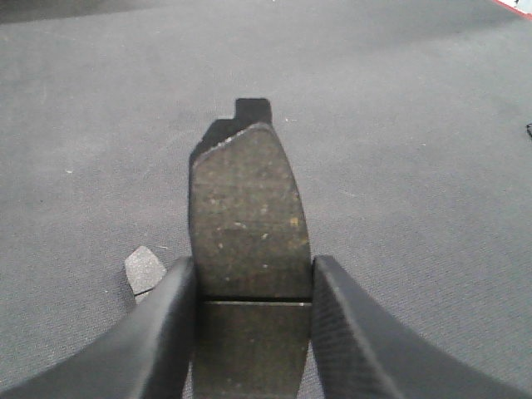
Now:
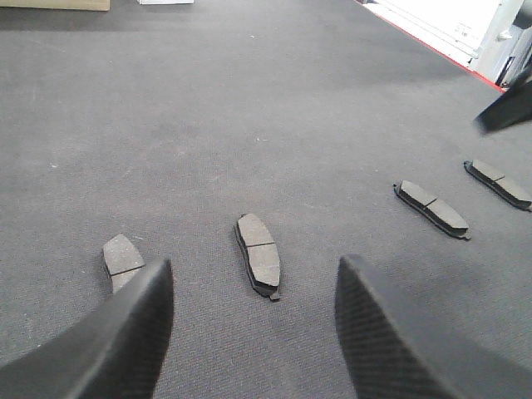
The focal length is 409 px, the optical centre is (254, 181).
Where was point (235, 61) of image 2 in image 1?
[256, 31]
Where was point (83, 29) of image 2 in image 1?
[92, 12]
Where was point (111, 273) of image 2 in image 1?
[135, 293]
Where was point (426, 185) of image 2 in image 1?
[484, 158]
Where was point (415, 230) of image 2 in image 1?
[475, 214]
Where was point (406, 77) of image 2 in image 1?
[451, 29]
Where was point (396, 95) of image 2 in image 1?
[440, 51]
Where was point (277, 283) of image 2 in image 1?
hidden
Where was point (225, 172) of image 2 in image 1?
hidden
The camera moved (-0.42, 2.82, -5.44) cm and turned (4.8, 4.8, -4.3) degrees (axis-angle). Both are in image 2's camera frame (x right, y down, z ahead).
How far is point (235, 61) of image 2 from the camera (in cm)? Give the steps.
Same point in image 1: (256, 31)
Lens distortion: small
With the camera's turn undone = (256, 31) rotated by (-4.8, -4.8, 4.3) degrees = (232, 68)
Parallax in y = 68 - 61 = 7 px, too small to triangulate
Depth by eye ~ 81.8 cm
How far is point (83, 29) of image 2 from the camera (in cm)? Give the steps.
Same point in image 1: (92, 12)
Lens distortion: small
With the camera's turn undone = (92, 12) rotated by (-4.8, -4.8, 4.3) degrees = (69, 33)
Parallax in x = 69 - 83 = -14 px
Pixels from centre = 69 - 254 = -185 px
Depth = (focal length * move right - pixels from centre * move ahead) / parallax = (409 * (-0.42) - (-185) * (-5.44)) / (-14) = (-171.78 - 1006.4) / (-14) = -1178.18 / (-14) = 84.2 cm
